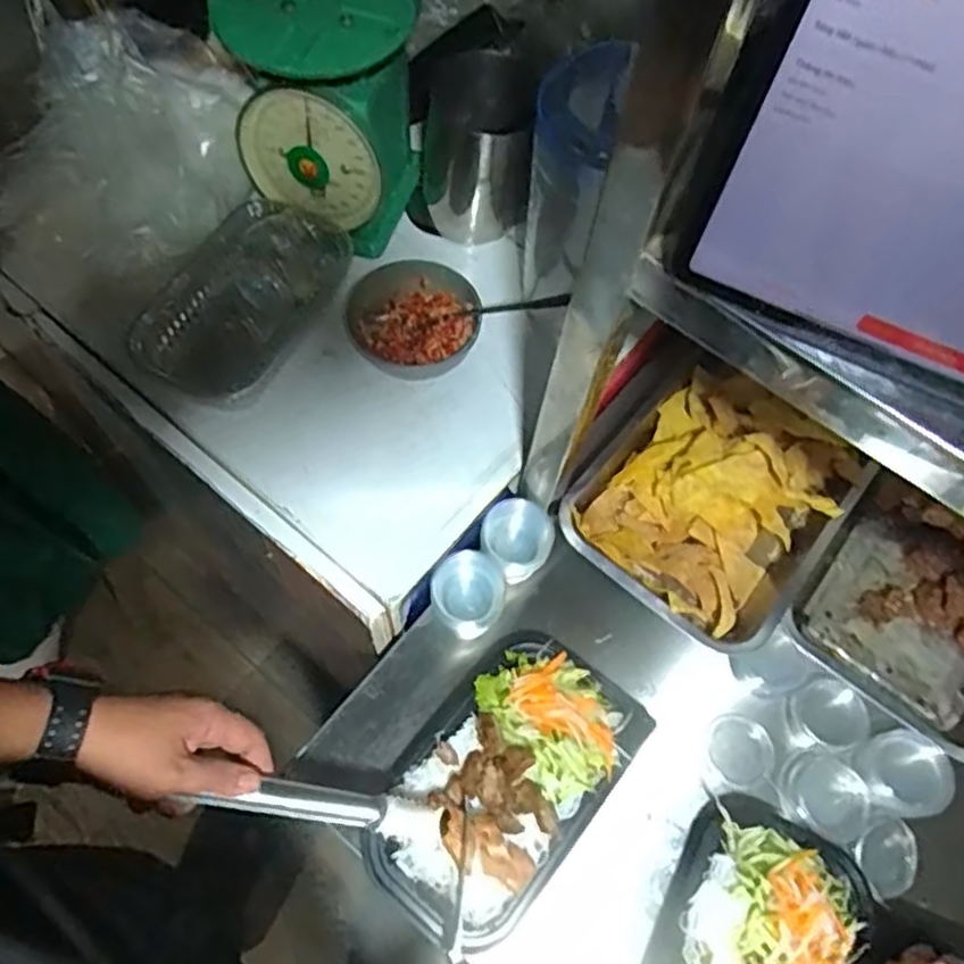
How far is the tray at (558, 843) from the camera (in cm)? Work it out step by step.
Opposite edges: (588, 664), (405, 910)
True size ≈ 23.2 cm
Size in the image = √((588 − 405)² + (910 − 664)²) = 307 px
Focal length ≈ 750 px
Distance from the camera = focal length × true size ÷ size in the image = 750 × 23.2 ÷ 307 = 56.7 cm
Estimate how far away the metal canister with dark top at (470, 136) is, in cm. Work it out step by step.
Opposite edges: (484, 50), (469, 245)
True size ≈ 19.0 cm
Size in the image = √((484 − 469)² + (245 − 50)²) = 196 px
Distance from the camera = focal length × true size ÷ size in the image = 750 × 19.0 ÷ 196 = 72.7 cm
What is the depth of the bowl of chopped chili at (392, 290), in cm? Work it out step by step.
Opposite edges: (344, 318), (481, 318)
True size ≈ 12.2 cm
Size in the image = 481 − 344 = 137 px
Distance from the camera = focal length × true size ÷ size in the image = 750 × 12.2 ÷ 137 = 66.8 cm
